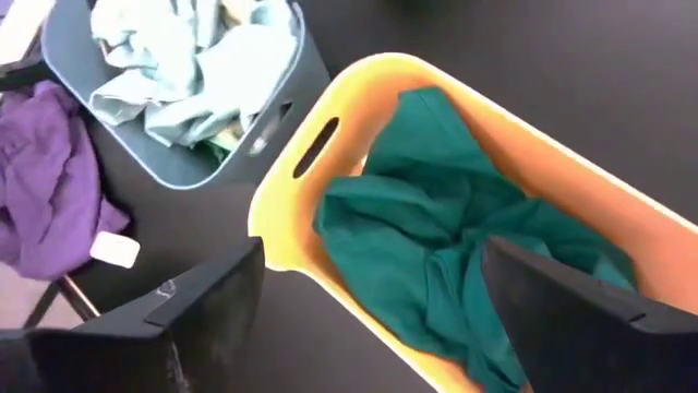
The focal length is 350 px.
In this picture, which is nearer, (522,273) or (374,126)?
(522,273)

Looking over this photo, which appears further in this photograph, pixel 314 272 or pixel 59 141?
pixel 59 141

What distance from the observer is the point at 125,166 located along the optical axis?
47.7 centimetres

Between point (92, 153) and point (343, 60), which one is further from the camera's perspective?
point (92, 153)

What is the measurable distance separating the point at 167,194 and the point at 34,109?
23.5 centimetres

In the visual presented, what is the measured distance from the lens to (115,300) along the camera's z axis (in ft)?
1.52

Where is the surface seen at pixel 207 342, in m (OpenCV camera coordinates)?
(-0.028, 0.029, 0.070)

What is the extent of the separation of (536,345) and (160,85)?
1.203 feet

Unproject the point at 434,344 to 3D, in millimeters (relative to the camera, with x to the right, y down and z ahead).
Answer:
(70, 120, 287)

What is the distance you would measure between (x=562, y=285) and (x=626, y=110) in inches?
12.19

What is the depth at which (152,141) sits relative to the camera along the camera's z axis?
35.1 centimetres

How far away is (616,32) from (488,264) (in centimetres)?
32.2

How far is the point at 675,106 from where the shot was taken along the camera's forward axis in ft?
0.95

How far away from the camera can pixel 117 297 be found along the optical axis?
0.46 m

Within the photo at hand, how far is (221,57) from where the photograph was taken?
0.30m

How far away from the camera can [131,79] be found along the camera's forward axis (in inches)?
13.59

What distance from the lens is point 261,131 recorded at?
0.30 meters

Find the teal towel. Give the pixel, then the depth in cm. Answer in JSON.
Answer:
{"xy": [420, 257], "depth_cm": 29.4}
